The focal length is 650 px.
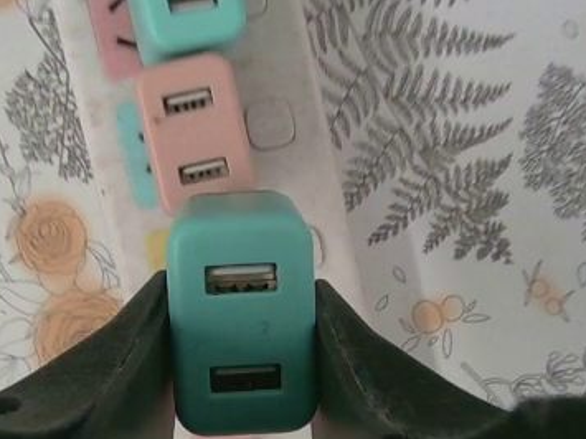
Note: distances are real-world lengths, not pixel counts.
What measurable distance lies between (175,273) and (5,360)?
0.526 feet

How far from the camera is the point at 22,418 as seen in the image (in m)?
0.068

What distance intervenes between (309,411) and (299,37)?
0.128 metres

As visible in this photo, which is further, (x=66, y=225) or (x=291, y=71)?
(x=66, y=225)

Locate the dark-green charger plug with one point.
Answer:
(236,349)

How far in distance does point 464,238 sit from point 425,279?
0.070 ft

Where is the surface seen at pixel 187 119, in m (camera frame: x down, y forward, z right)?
(-0.025, 0.162, -0.027)

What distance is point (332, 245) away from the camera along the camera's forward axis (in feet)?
0.701

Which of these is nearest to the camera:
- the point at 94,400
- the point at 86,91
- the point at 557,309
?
the point at 94,400

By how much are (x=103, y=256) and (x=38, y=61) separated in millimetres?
75

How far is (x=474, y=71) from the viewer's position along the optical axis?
241 mm

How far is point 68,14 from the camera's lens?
0.200m

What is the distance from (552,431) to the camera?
0.126 ft

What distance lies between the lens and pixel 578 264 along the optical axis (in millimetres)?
251

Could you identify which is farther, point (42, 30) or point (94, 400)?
point (42, 30)

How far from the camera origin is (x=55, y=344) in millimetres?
241

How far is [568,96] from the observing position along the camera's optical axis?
24.5cm

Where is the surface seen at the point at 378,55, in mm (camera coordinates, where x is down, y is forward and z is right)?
(-60, 238, 31)
